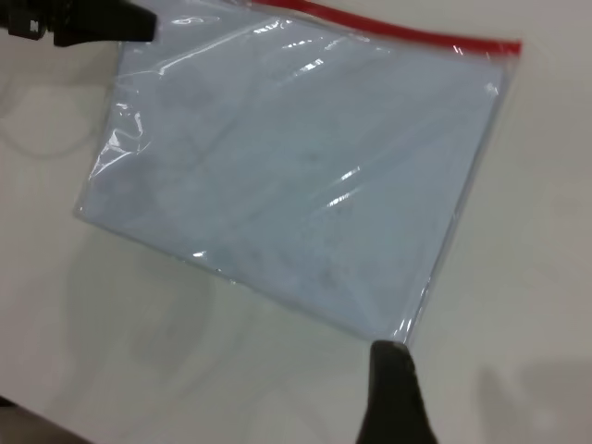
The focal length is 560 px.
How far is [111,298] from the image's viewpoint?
469 millimetres

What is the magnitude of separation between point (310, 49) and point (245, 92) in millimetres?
63

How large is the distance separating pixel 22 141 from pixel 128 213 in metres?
0.144

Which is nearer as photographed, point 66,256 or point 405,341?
point 405,341

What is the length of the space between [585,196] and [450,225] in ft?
0.284

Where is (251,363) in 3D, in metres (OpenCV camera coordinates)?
(-0.030, 0.102, 0.420)

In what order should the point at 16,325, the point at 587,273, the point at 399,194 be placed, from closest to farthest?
1. the point at 587,273
2. the point at 399,194
3. the point at 16,325

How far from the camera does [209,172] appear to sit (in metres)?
0.466

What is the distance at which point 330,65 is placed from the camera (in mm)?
452

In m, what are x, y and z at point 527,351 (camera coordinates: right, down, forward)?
(0.152, 0.081, 0.365)

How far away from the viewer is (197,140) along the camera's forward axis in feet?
1.562

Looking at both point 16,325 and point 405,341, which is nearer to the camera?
point 405,341

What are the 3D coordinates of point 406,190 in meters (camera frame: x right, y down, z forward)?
(0.084, -0.027, 0.412)

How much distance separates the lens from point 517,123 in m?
0.398

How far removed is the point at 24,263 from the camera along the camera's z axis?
506 mm

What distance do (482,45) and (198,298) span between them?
287 millimetres

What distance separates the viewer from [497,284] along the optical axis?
38.0cm

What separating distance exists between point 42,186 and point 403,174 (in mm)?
327

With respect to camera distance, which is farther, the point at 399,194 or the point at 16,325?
the point at 16,325

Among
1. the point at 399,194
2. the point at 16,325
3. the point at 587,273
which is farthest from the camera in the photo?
the point at 16,325

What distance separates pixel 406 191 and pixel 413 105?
0.220 ft

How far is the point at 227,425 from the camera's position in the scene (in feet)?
1.361

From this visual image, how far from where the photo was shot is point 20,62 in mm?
560
